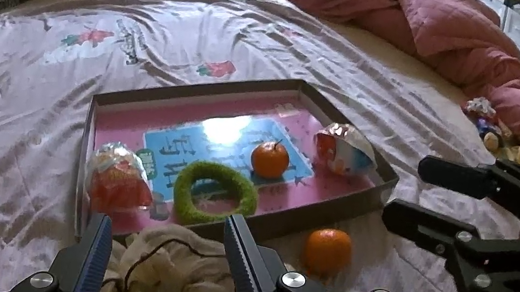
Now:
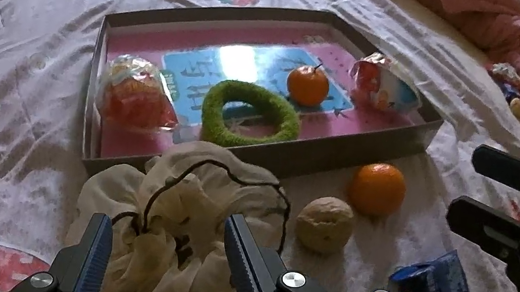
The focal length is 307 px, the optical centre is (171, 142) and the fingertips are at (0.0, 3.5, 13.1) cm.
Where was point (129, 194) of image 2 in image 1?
[113, 264]
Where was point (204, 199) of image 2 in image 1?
[171, 267]
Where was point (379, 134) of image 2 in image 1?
[333, 201]
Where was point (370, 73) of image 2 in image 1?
[327, 144]
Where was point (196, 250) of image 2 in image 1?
out of view
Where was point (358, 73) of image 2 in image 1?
[317, 144]
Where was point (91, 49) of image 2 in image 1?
[81, 126]
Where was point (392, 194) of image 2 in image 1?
[339, 254]
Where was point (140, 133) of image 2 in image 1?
[122, 212]
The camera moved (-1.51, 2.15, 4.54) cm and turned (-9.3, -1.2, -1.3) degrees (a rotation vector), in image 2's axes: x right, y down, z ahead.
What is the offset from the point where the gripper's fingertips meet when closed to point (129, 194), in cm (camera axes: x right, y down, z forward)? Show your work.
Match in image 1: (113, 264)
Lens distortion: too large to triangulate
Depth: about 14.3 cm
Right of the camera = (x - centre x) * depth / focal length = (129 - 171) * 14.3 / 307 = -2.0 cm
Down from the camera = (y - centre y) * depth / focal length = (194 - 142) * 14.3 / 307 = 2.4 cm
Offset = (right, down, depth) - fingertips = (-2.0, 2.4, 14.3) - (0.0, 3.5, 13.1) = (-2.0, -1.1, 1.2) cm
Between the fingers? maybe
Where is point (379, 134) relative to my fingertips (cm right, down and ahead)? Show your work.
Match in image 1: (333, 201)
Lens distortion: too large to triangulate
Depth: about 18.5 cm
Right of the camera: about 15.1 cm
Down from the camera: about -0.6 cm
Offset = (right, down, depth) - fingertips = (15.1, -0.6, 18.5) - (0.0, 3.5, 13.1) = (15.1, -4.1, 5.4) cm
Between the fingers? no
